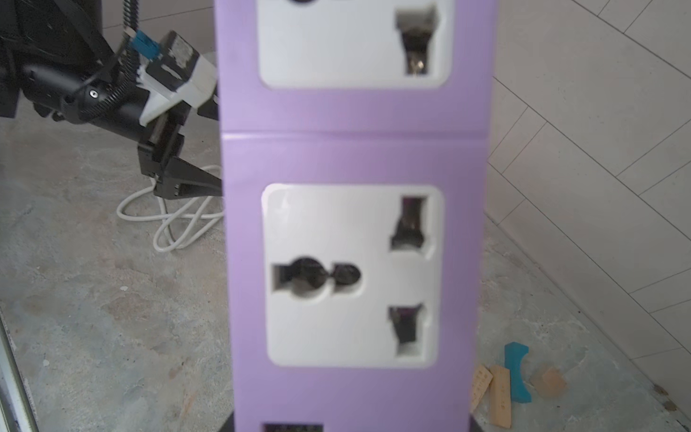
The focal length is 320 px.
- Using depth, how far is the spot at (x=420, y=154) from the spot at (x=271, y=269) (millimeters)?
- About 37 millimeters
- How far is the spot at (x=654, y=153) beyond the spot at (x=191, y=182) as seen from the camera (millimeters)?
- About 55 millimeters
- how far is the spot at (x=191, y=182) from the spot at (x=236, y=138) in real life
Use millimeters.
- About 332 millimeters
